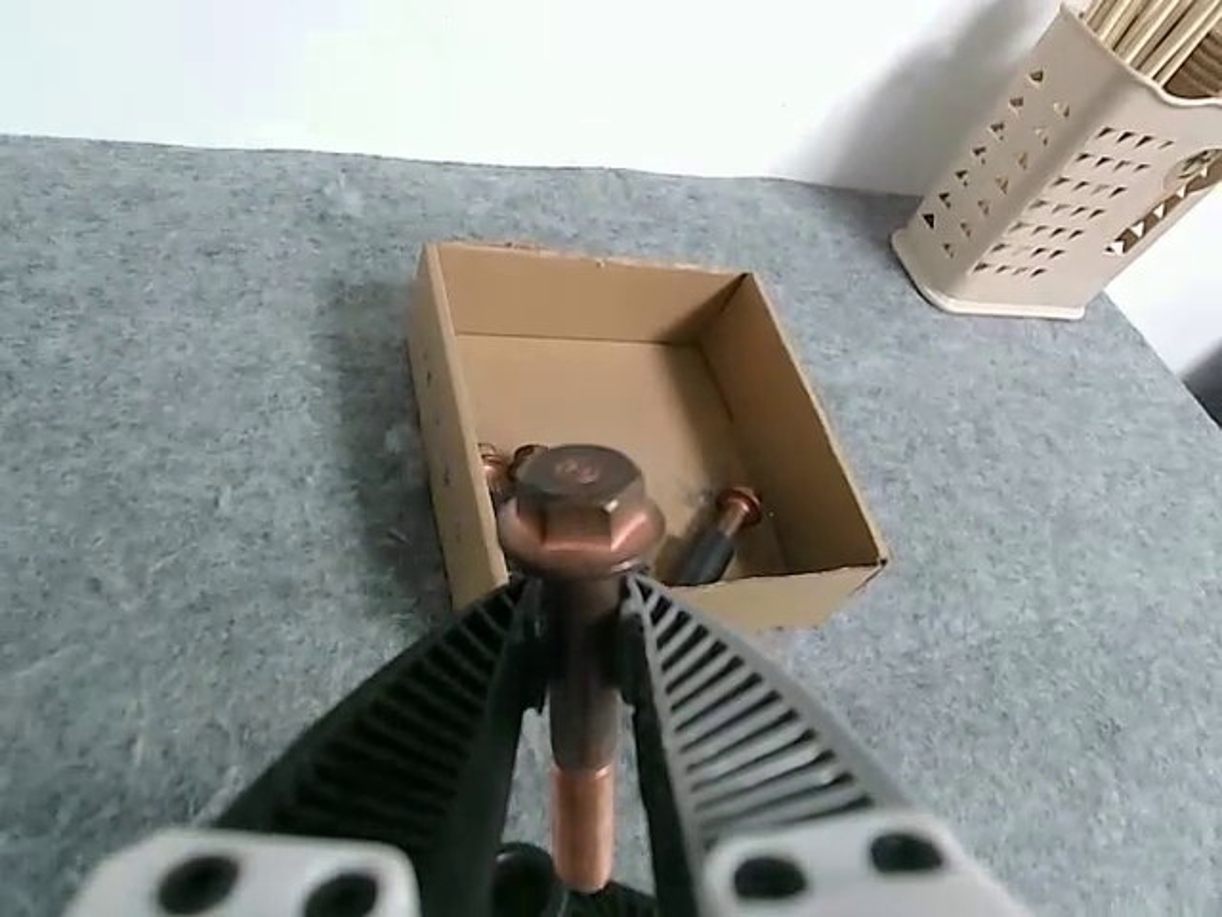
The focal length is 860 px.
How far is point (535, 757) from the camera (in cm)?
27.8
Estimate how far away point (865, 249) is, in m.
0.539
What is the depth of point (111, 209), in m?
0.359
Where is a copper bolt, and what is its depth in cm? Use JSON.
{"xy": [577, 518], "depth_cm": 11.0}
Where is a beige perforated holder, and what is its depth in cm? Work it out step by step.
Pixel: (1070, 172)
Edge pixels: (980, 312), (1149, 82)
Size in the image = sqrt((1149 - 980)^2 + (312 - 82)^2) = 285 px
Actual size: about 15.2 cm
Distance = focal length * actual size / size in the image = 860 * 15.2 / 285 = 45.9 cm
